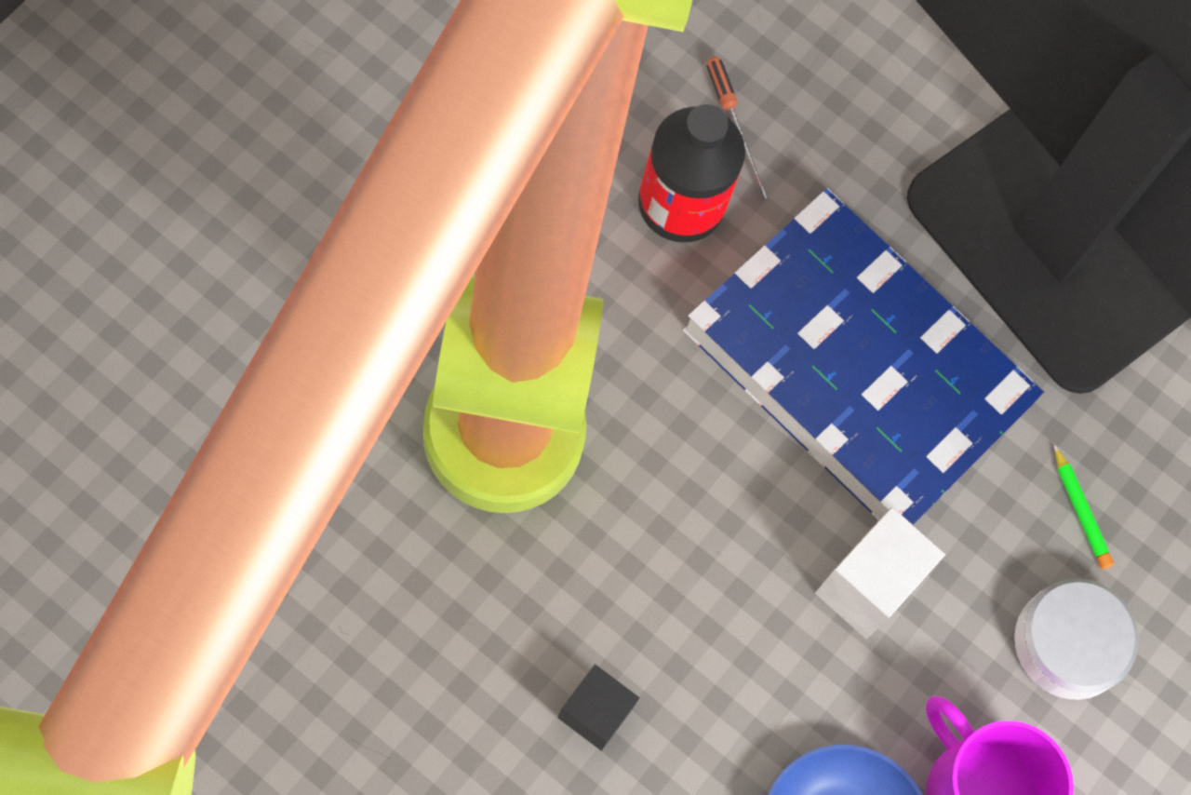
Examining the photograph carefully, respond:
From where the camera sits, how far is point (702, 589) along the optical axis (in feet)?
5.123

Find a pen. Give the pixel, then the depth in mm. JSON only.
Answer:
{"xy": [1083, 511], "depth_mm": 1598}

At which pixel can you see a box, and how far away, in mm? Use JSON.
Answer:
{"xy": [879, 572], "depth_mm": 1500}

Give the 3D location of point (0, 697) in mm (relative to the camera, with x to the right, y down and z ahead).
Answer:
(-418, 211, 1488)

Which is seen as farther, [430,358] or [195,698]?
[430,358]

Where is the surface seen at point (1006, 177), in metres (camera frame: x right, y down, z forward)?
(0.327, -0.175, 1.683)

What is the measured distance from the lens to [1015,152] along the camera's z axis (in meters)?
1.691

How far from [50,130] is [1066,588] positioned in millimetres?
842

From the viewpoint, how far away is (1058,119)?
5.159 ft

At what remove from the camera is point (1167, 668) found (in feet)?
5.171

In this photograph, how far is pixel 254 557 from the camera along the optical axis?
0.967 m

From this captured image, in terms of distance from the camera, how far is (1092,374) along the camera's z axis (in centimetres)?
163.5

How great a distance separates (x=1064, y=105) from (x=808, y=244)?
0.217 m

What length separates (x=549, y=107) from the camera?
965 millimetres

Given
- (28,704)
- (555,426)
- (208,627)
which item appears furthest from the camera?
(28,704)

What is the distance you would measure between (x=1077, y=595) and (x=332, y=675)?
1.789 ft

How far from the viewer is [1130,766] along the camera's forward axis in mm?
1550

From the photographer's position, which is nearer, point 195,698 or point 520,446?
point 195,698

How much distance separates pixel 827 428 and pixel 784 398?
0.039 meters
